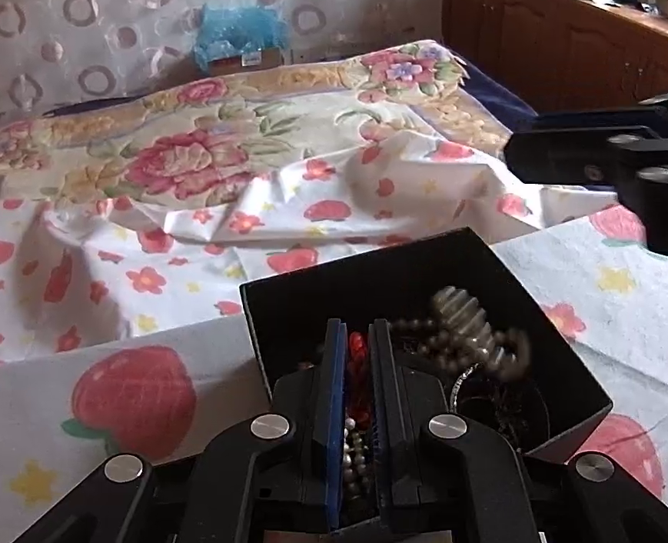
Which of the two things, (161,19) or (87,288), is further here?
(161,19)

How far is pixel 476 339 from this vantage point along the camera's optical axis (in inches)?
8.76

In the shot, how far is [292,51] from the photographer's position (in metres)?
1.878

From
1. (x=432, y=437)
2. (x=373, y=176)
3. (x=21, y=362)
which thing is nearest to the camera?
(x=432, y=437)

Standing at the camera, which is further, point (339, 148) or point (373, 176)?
point (339, 148)

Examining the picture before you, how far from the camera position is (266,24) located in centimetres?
173.4

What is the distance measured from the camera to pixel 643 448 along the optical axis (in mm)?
201

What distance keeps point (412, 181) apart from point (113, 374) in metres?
0.622

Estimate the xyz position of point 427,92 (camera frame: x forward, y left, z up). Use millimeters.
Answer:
(1169, -245, 469)

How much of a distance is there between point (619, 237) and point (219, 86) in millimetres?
1144

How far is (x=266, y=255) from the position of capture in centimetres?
72.3

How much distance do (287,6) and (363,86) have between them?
87.6 cm

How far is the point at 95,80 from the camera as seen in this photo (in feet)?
5.520

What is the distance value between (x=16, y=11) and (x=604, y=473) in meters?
2.111

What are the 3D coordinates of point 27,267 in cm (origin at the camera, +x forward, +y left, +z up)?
(68.2, 52.0, -0.8)

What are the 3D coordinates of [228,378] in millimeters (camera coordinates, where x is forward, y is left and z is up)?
(256, 59, -60)

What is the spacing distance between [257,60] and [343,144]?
3.045 ft

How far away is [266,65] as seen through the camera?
1.672 meters

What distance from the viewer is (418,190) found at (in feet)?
2.510

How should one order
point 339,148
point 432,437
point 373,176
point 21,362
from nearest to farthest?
point 432,437 → point 21,362 → point 373,176 → point 339,148

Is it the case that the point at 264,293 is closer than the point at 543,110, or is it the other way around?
the point at 264,293

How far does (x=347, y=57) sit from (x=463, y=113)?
1.059 m

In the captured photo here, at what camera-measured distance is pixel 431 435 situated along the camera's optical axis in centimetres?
7.6
